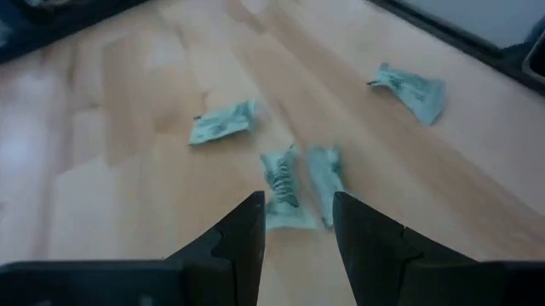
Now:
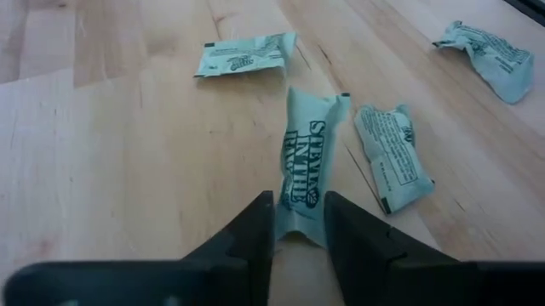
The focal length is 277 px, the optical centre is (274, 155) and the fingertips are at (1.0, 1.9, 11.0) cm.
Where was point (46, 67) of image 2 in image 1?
[86, 155]
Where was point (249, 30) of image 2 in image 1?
[226, 99]
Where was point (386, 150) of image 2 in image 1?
[321, 181]
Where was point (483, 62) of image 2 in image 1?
[402, 94]
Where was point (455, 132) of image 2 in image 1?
[381, 152]
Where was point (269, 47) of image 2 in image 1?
[238, 113]
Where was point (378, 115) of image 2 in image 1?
[318, 155]
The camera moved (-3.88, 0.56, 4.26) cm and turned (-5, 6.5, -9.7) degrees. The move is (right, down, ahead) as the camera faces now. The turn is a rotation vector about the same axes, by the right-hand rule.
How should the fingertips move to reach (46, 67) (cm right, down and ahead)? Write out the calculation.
In image 1: (86, 155)
Lens distortion: small
With the camera's turn undone = (86, 155) rotated by (5, -6.5, 9.7) degrees = (39, 92)
Parallax in y = 92 - 67 = 25 px
Pixels from centre = 92 - 155 = -63 px
Depth = (focal length * move down - pixels from centre * move ahead) / parallax = (277 * 0.56 - (-63) * 4.26) / 25 = (155.12 - (-268.38)) / 25 = 423.5 / 25 = 16.9 cm
Right of the camera ~ -14.2 cm
Down from the camera ~ -5.5 cm
From the fingertips = (right, down, depth) - fingertips = (-14.2, -5.5, 16.9) - (1.0, 1.9, 11.0) = (-15.2, -7.4, 5.9) cm
If I closed now, would that point be between the fingertips? no
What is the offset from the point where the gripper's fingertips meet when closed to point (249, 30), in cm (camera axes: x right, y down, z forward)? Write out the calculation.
In image 1: (226, 99)
Lens distortion: small
With the camera's turn undone = (226, 99) rotated by (5, -6.5, 9.7) degrees = (204, 61)
Parallax in x = 204 - 249 = -45 px
Pixels from centre = 204 - 274 = -70 px
Depth = (focal length * move right - pixels from centre * move ahead) / parallax = (277 * (-3.88) - (-70) * 4.26) / (-45) = (-1074.76 - (-298.2)) / (-45) = -776.56 / (-45) = 17.3 cm
Right of the camera = (x - centre x) * depth / focal length = (249 - 274) * 17.3 / 277 = -1.6 cm
Down from the camera = (y - centre y) * depth / focal length = (30 - 155) * 17.3 / 277 = -7.8 cm
From the fingertips = (right, down, depth) - fingertips = (-1.6, -7.8, 17.3) - (1.0, 1.9, 11.0) = (-2.6, -9.7, 6.3) cm
If I closed now, would that point be between the fingertips? no
